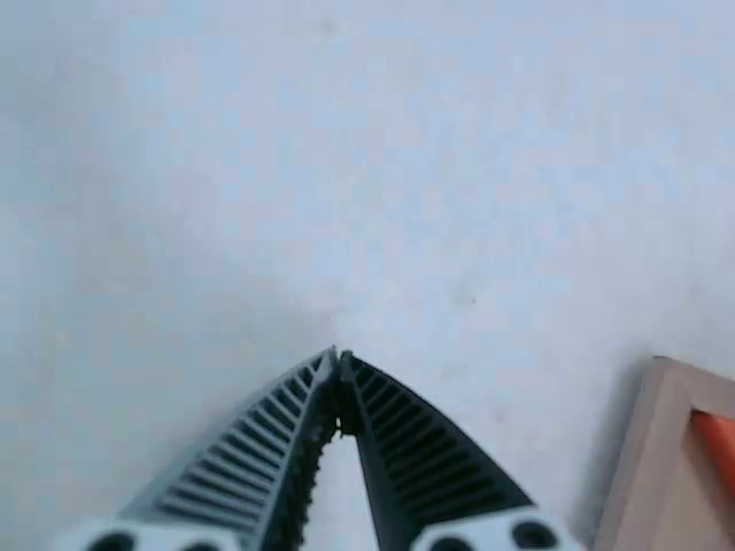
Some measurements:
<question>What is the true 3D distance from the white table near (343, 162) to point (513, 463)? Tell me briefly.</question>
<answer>Roughly 9.1 cm.</answer>
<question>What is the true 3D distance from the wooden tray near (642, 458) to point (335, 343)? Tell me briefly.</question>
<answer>Roughly 8.3 cm.</answer>
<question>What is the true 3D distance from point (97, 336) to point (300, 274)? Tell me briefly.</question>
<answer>Roughly 5.7 cm.</answer>
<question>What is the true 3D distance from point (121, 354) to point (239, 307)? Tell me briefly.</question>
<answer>Roughly 3.4 cm.</answer>
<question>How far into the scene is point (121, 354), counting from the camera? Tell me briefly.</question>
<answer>It's 13.9 cm away.</answer>
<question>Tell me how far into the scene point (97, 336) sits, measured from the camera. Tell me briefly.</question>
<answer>Estimated at 13.9 cm.</answer>
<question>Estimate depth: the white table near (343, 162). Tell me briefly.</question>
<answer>Depth: 14.3 cm.</answer>
